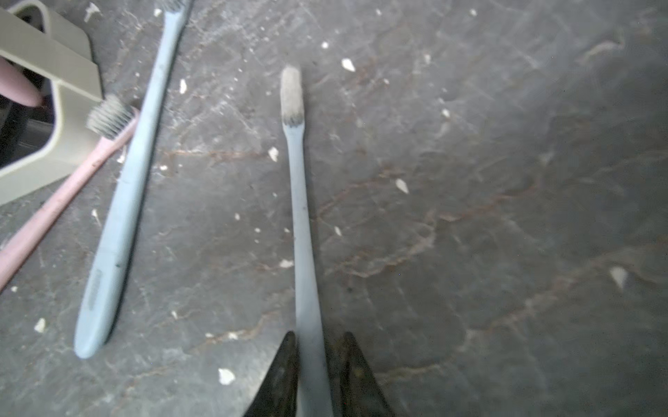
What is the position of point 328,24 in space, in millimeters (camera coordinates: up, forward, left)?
(80, 109, -3)

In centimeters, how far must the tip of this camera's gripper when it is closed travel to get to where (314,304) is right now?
1.4

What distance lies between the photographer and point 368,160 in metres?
0.10

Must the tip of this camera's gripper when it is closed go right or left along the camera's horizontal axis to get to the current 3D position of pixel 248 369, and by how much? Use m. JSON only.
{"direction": "left", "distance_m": 0.033}

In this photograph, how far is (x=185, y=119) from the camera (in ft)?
0.39

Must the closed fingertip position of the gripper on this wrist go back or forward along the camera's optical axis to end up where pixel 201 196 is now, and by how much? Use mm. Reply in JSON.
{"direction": "forward", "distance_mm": 19}

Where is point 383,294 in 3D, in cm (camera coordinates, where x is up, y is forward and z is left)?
(-3.3, 9.6, -2.5)

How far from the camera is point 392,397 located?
0.205 feet

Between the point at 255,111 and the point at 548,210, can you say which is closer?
the point at 548,210

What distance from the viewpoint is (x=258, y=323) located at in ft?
0.34

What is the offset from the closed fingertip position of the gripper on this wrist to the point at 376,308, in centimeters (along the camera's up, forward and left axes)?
(1.2, 0.1, -2.2)

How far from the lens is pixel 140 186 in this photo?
0.388 feet

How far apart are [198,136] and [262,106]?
36 mm

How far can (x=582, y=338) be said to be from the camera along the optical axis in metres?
0.08

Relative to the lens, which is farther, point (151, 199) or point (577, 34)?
point (151, 199)

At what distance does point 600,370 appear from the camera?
0.08 m

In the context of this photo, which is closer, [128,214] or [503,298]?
[503,298]

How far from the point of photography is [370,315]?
3.80 inches

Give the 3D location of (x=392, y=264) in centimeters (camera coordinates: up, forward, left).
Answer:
(-2.1, 9.6, -2.9)

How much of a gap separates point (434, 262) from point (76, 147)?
6.95 inches

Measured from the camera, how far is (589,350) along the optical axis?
8.2 cm

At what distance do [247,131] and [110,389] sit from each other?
13.8cm

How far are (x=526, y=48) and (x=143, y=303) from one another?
20.1 centimetres

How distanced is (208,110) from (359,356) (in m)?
0.12

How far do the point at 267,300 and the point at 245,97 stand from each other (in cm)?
9.0
